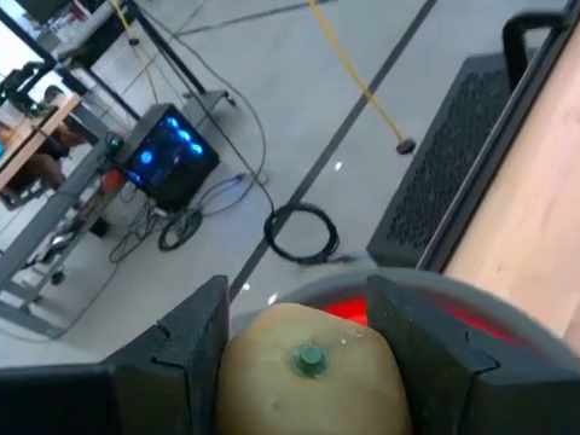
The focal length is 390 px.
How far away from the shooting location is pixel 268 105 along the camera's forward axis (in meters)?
2.674

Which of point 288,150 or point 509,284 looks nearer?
point 509,284

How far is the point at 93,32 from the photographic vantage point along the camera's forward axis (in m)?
2.110

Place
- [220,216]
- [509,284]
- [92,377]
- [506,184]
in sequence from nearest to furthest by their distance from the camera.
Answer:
[92,377], [509,284], [506,184], [220,216]

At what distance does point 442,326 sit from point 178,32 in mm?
5256

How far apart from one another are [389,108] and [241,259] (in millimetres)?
1059

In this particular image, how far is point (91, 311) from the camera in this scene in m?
2.312

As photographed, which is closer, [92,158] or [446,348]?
[446,348]

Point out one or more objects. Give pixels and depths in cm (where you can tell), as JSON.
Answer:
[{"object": "red bowl", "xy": [467, 315]}, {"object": "brown-green kiwi-like fruit", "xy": [309, 377], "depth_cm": 7.5}]

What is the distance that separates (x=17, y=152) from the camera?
1929 mm

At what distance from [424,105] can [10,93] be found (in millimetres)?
2340

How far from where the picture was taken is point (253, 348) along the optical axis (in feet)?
0.261

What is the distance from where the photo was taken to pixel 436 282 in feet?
0.619

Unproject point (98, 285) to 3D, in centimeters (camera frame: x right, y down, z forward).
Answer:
(-124.6, 44.4, 245.4)

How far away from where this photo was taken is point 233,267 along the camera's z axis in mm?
1895

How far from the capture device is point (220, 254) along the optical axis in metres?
2.007

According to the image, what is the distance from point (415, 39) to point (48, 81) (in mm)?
2259

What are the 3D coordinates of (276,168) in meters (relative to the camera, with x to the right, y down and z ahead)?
(-0.082, -0.275, 2.207)
